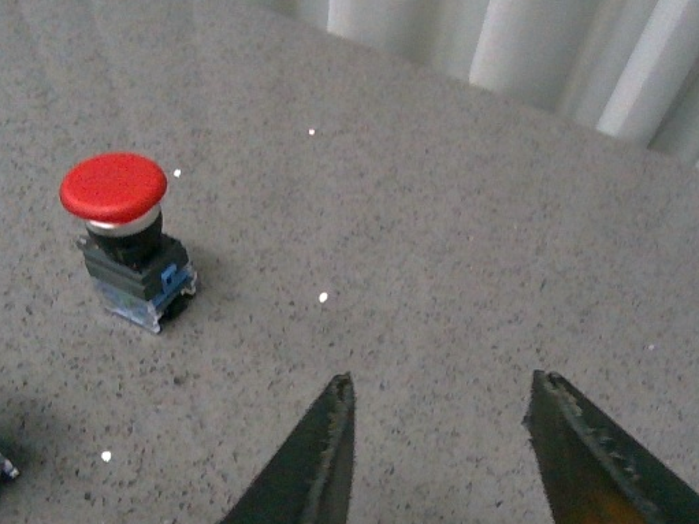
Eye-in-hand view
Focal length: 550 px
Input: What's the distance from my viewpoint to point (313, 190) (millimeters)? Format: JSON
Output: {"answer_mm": 349}
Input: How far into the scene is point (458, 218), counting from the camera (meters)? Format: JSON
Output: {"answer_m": 0.343}
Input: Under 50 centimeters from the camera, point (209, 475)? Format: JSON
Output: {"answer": true}
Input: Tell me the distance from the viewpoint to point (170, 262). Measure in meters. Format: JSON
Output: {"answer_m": 0.247}
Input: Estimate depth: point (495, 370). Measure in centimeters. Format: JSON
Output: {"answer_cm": 26.8}
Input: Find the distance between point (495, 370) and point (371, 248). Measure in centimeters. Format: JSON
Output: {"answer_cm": 10.0}
